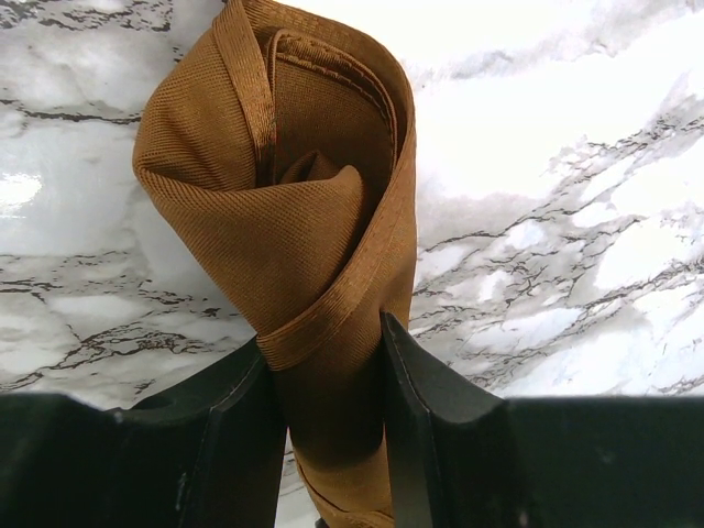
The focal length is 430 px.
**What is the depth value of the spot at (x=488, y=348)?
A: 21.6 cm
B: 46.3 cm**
A: 21.6 cm

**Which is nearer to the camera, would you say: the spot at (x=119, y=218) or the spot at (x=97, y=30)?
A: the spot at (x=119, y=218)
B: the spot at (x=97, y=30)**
B: the spot at (x=97, y=30)

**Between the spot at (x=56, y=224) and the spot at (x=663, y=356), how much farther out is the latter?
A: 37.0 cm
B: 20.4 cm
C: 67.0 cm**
B: 20.4 cm

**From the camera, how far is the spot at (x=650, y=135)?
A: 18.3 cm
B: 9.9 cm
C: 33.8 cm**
A: 18.3 cm

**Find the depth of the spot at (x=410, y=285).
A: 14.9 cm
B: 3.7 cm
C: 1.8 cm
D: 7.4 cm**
A: 14.9 cm

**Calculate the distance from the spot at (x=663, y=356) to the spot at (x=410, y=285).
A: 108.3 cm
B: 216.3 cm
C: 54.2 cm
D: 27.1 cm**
D: 27.1 cm

